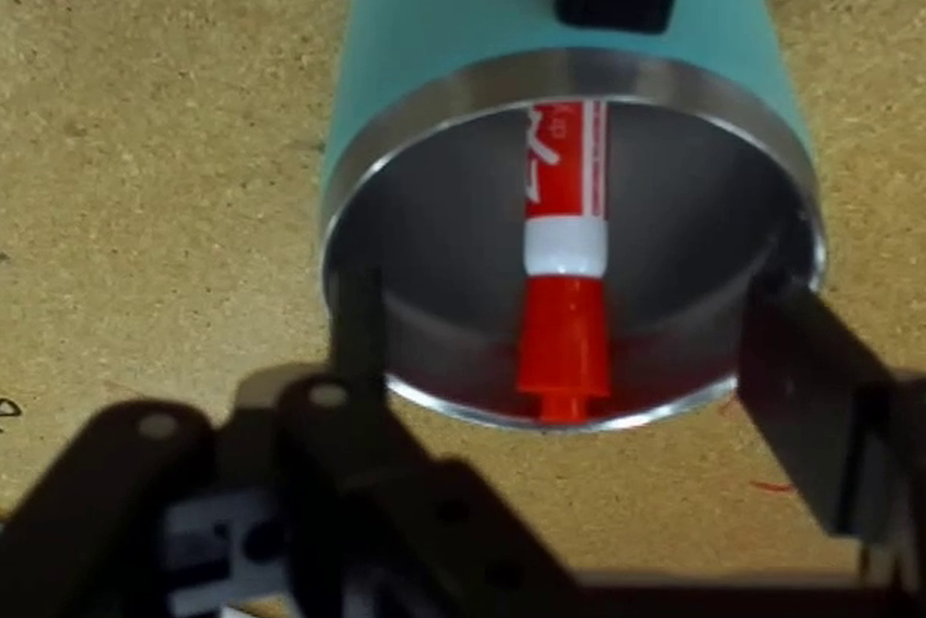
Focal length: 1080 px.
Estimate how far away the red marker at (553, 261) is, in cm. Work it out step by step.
Actual size ≈ 1.6 cm
Edge pixels: (525, 260), (606, 263)
Size in the image = √((606 − 525)² + (263 − 260)²) = 81 px
Distance = focal length × actual size / size in the image = 1080 × 1.6 / 81 = 21.3 cm
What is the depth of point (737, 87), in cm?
16.7
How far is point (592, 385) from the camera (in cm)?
20.5
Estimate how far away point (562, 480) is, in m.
0.433
